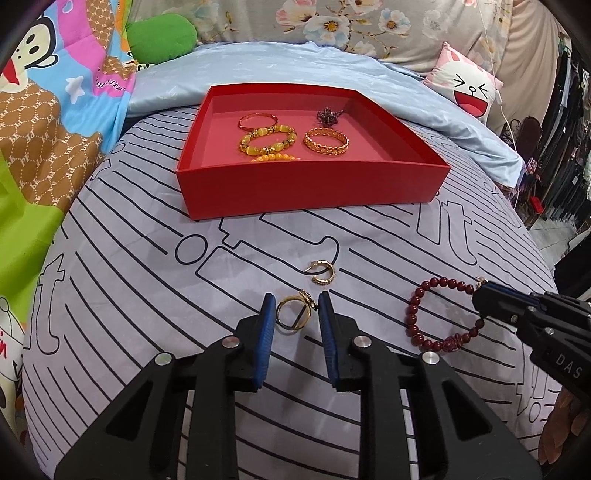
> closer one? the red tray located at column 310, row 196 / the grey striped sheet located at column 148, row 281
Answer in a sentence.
The nearer to the camera, of the red tray located at column 310, row 196 and the grey striped sheet located at column 148, row 281, is the grey striped sheet.
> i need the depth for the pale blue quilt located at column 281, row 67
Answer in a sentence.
The distance between the camera and the pale blue quilt located at column 281, row 67 comes out to 17 inches.
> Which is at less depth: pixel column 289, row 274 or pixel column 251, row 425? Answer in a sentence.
Comparing pixel column 289, row 274 and pixel column 251, row 425, the smaller distance from the camera belongs to pixel column 251, row 425.
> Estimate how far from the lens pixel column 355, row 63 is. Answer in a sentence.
Measured from the camera, pixel column 355, row 63 is 27 inches away.
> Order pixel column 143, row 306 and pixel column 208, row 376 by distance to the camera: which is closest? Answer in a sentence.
In the comparison between pixel column 143, row 306 and pixel column 208, row 376, the closer to the camera is pixel column 208, row 376.
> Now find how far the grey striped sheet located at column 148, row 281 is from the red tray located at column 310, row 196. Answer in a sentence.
The red tray located at column 310, row 196 and the grey striped sheet located at column 148, row 281 are 5 inches apart.
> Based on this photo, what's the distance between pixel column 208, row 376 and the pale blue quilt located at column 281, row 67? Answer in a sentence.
The actual distance between pixel column 208, row 376 and the pale blue quilt located at column 281, row 67 is close to 23 inches.
